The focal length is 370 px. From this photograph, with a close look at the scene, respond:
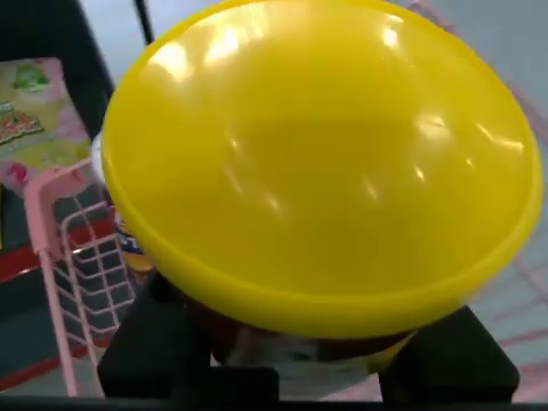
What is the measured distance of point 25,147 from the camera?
1.556 ft

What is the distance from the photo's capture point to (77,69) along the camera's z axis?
634mm

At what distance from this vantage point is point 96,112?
629mm

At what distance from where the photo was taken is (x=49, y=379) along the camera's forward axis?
84.0 centimetres

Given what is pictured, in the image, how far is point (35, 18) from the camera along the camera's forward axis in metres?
0.546

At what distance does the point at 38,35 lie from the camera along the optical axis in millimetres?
566

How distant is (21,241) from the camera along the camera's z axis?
0.514m

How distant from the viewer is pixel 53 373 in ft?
2.757
